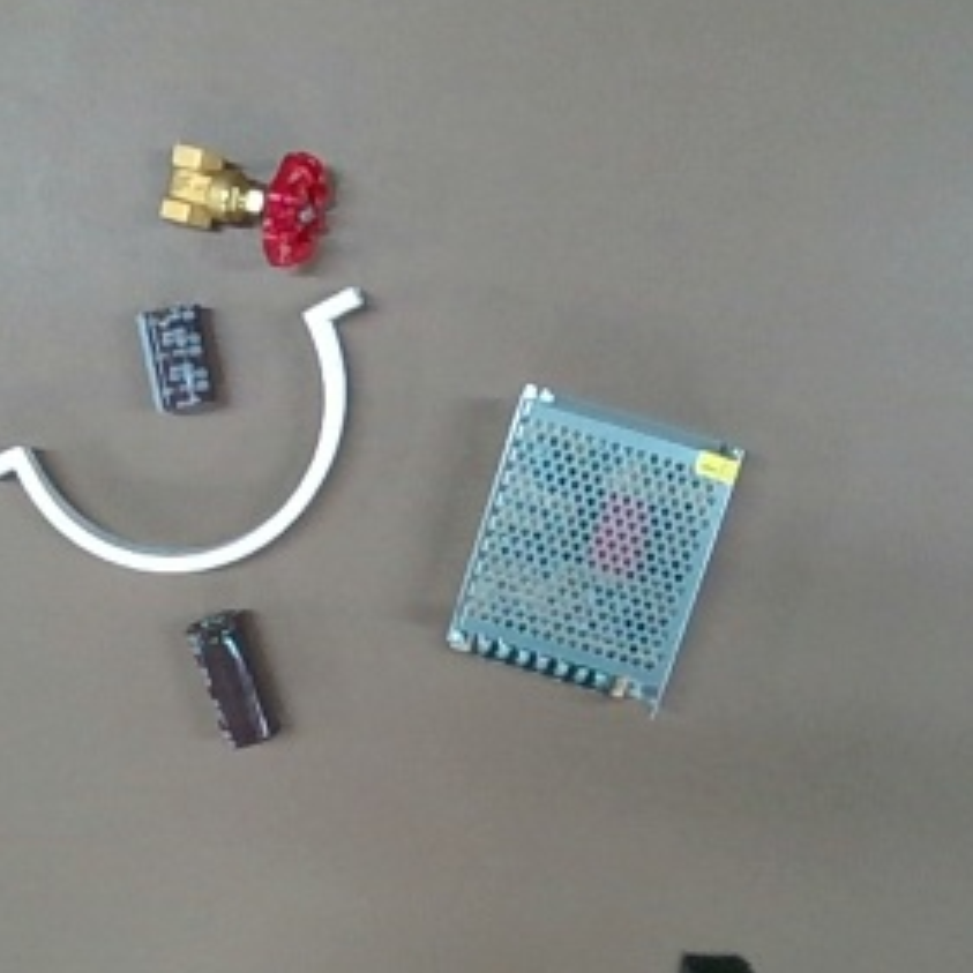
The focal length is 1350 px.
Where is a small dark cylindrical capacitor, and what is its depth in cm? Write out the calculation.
Position in the image: (230, 680)
Edges: (212, 613), (250, 746)
Size in pixels = sqrt((250 - 212)^2 + (746 - 613)^2) = 138 px
Actual size ≈ 6.7 cm
Depth = focal length * actual size / size in pixels = 1350 * 6.7 / 138 = 65.5 cm
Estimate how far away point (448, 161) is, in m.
0.621
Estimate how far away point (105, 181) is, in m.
0.631
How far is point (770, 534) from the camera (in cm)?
63.8
